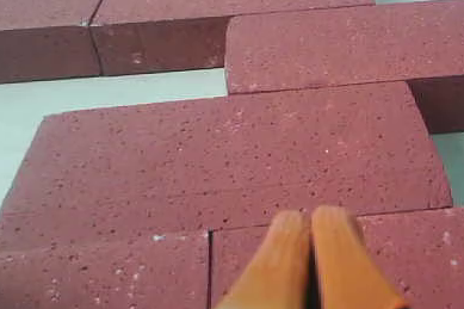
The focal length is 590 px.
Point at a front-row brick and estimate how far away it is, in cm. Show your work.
Location: (216, 162)
Edge pixels: (13, 184), (432, 141)
Size in pixels = √((432 − 13)² + (184 − 141)²) = 421 px
Actual size ≈ 23.6 cm
Depth = focal length × actual size / size in pixels = 590 × 23.6 / 421 = 33.1 cm
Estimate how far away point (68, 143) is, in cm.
35.5
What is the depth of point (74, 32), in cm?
48.9
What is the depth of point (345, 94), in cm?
38.4
